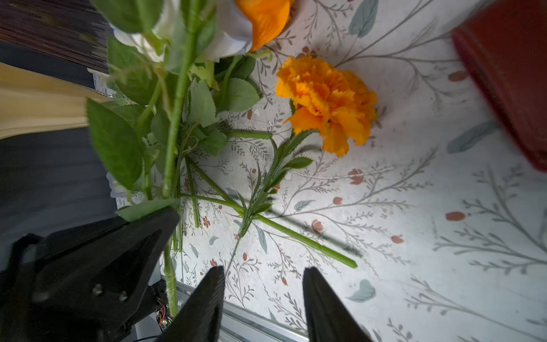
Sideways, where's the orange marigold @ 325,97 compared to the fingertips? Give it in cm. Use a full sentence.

With respect to the gripper tips, the lateral displacement of the orange marigold @ 325,97 is 3.6 centimetres to the right.

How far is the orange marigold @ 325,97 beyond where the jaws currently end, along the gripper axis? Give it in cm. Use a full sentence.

Depth-wise, along the approach, the orange marigold @ 325,97 lies in front of the fingers by 6.3 centimetres.

